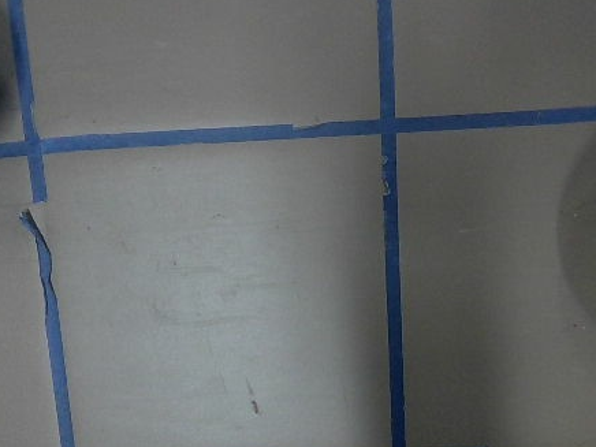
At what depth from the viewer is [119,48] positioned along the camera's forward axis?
0.426 m

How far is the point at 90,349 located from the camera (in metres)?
0.452

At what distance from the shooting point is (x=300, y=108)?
0.428 meters

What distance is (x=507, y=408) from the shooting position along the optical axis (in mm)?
449

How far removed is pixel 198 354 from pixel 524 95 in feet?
0.940

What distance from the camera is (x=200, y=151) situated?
43.3cm

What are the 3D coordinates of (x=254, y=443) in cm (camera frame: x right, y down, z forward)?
(-3.1, 16.0, 45.8)

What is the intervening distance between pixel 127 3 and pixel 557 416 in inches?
16.23

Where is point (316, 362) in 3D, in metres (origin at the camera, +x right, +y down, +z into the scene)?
(0.013, 0.100, 0.449)

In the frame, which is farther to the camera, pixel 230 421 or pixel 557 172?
pixel 230 421

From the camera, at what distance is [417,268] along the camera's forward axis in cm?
43.9

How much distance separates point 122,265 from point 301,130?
0.511ft

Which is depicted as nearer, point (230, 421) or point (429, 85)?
point (429, 85)

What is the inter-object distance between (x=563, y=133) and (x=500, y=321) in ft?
0.447

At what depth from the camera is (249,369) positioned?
0.451 meters

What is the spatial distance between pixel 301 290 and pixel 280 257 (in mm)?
27

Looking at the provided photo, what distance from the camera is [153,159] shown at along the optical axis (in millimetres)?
435

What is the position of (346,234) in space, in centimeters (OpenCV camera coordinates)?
(3.4, 0.8, 43.7)

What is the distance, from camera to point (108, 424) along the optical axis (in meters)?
0.459

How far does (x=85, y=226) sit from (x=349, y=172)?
0.607 feet
